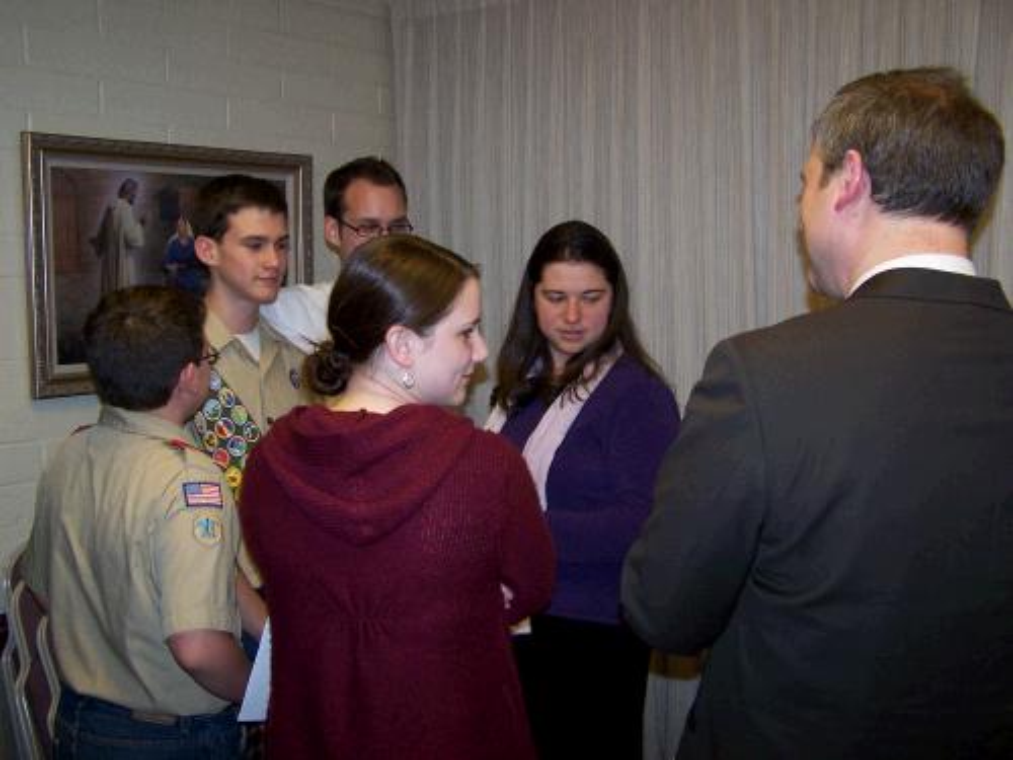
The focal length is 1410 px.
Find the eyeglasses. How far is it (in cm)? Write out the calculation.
Position in the image: (379, 230)
Opposite edges: (339, 223), (414, 228)
Span in pixels = √((414 - 339)² + (228 - 223)²) = 75 px
Actual span ≈ 16.0 cm
Depth = focal length · actual span / span in pixels = 1410 · 16.0 / 75 = 300.8 cm
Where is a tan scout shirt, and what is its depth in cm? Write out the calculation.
Position in the image: (134, 558)
Opposite edges: (126, 412), (142, 708)
Span in pixels = √((142 - 126)² + (708 - 412)²) = 296 px
Actual span ≈ 46.8 cm
Depth = focal length · actual span / span in pixels = 1410 · 46.8 / 296 = 222.9 cm
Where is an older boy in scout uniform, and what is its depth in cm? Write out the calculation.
Position in the image: (236, 317)
Opposite edges: (236, 487), (244, 175)
Span in pixels = √((244 - 236)² + (487 - 175)²) = 312 px
Actual span ≈ 60.7 cm
Depth = focal length · actual span / span in pixels = 1410 · 60.7 / 312 = 274.3 cm
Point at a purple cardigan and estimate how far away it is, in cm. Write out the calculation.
Position in the image: (602, 483)
Opposite edges: (576, 617), (627, 357)
Span in pixels = √((627 - 576)² + (617 - 357)²) = 265 px
Actual span ≈ 48.0 cm
Depth = focal length · actual span / span in pixels = 1410 · 48.0 / 265 = 255.4 cm
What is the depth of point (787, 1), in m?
3.149
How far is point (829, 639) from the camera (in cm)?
182.8
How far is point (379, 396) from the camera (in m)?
2.017
